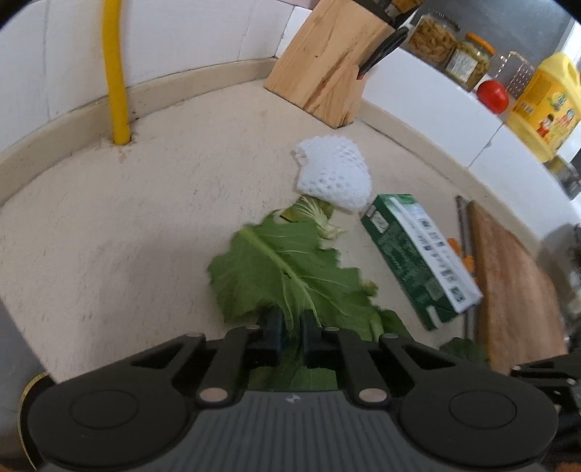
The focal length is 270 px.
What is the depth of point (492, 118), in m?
0.356
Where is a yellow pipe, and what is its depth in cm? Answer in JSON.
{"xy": [113, 76], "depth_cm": 17.5}
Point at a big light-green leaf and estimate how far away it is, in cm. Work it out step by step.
Location: (281, 266)
Endpoints: (213, 260), (363, 287)
Size in pixels = √((363 - 213)² + (287 - 260)²) = 152 px
Physical size ≈ 10.7 cm
Distance from the camera = focal length × physical size / size in pixels = 270 × 10.7 / 152 = 19.0 cm
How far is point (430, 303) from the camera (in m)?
0.207
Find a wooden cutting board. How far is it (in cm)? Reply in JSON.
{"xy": [519, 317], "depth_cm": 24.8}
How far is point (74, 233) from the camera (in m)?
0.156
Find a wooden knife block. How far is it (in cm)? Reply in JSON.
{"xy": [315, 72], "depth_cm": 35.6}
